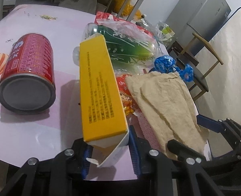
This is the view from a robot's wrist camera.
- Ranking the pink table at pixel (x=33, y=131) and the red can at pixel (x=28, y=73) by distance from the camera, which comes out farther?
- the pink table
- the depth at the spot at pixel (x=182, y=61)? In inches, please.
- 35.6 inches
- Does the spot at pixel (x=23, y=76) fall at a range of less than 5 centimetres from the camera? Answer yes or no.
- no
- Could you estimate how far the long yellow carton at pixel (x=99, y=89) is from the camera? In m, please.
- 0.095 metres
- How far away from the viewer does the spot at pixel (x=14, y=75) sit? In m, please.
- 0.072 metres
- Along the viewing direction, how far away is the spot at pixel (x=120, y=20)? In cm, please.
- 28.9 centimetres
